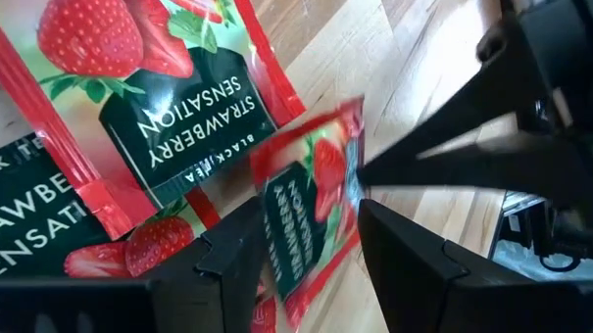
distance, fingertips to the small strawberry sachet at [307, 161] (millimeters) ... 20
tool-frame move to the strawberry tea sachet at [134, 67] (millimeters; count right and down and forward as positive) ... -44, -51, -23
